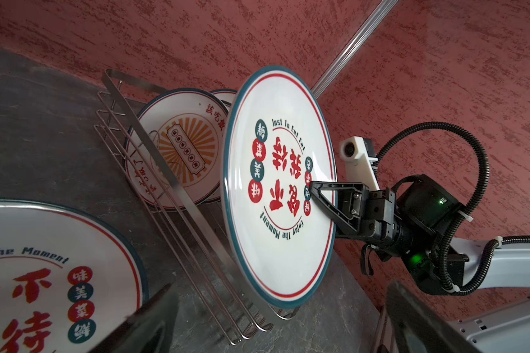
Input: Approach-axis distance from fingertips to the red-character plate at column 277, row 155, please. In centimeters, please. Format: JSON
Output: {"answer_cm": 12.4}
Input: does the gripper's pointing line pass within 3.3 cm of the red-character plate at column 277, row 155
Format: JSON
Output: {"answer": true}
